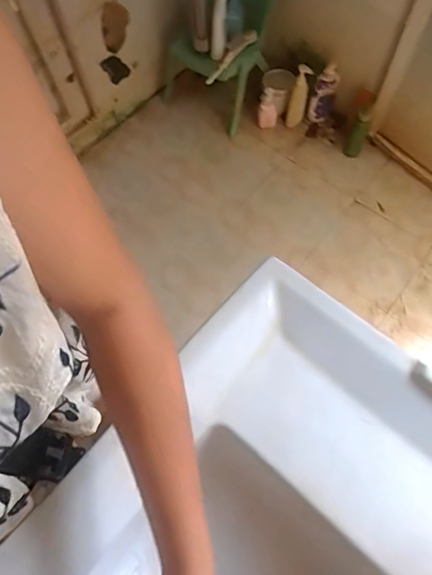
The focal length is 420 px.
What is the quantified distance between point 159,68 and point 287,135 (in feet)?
1.74

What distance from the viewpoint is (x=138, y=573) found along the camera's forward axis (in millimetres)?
523

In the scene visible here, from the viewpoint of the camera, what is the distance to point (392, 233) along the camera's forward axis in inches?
54.04

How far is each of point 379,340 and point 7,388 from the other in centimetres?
36.3

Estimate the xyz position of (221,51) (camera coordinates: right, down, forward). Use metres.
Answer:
(0.021, -0.810, 1.362)

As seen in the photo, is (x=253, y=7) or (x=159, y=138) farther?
(x=159, y=138)

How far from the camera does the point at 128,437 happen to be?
0.33 metres

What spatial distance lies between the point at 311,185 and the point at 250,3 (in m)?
0.65

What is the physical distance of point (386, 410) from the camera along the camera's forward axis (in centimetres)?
44.7

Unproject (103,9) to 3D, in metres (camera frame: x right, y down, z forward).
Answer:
(-0.346, -0.857, 1.222)

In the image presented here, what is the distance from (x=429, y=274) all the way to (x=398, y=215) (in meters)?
0.23

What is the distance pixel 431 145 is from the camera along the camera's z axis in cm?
147.6

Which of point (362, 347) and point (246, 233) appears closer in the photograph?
point (362, 347)

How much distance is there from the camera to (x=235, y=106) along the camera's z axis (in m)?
1.55

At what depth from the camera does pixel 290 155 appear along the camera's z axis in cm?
152.0

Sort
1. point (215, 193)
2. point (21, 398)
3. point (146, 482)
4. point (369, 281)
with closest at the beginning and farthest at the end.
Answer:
point (21, 398) < point (146, 482) < point (369, 281) < point (215, 193)

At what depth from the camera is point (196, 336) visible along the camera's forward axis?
1.534 feet

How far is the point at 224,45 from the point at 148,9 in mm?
272

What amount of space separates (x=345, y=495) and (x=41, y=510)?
291mm

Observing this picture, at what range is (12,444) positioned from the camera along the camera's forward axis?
10.91 inches

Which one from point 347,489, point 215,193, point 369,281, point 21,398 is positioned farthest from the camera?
point 215,193

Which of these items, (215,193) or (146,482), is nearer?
(146,482)

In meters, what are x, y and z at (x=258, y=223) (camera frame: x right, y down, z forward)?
(0.148, -0.221, 1.417)
